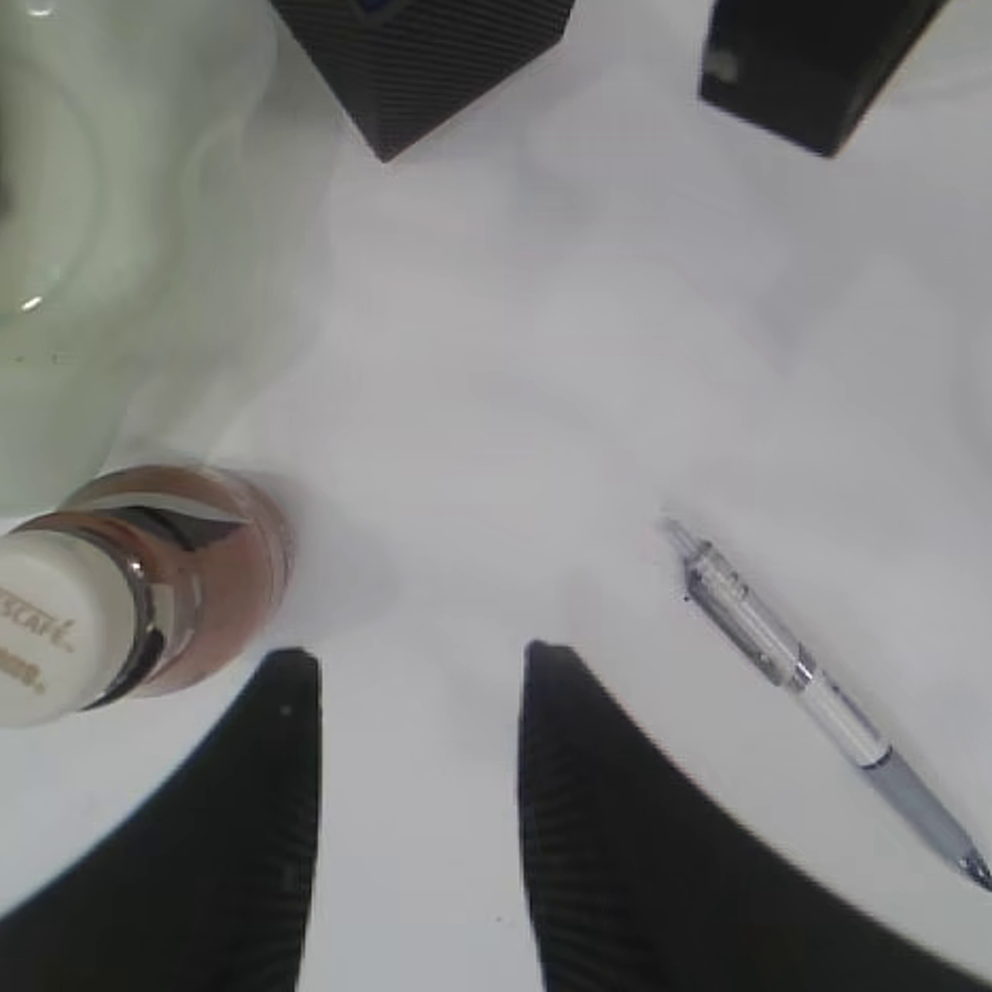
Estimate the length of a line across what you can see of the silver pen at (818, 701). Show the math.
Real size ~ 14.8 cm
Edges: (665, 531), (987, 889)
Size in pixels = sqrt((987 - 665)**2 + (889 - 531)**2) = 482 px
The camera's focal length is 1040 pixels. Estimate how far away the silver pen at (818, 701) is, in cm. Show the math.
Depth = focal length * real size / size in pixels = 1040 * 14.8 / 482 = 31.9 cm
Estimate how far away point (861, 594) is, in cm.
33.3
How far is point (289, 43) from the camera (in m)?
0.338
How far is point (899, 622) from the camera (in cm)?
33.2
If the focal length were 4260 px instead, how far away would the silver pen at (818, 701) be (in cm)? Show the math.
Depth = focal length * real size / size in pixels = 4260 * 14.8 / 482 = 130.8 cm
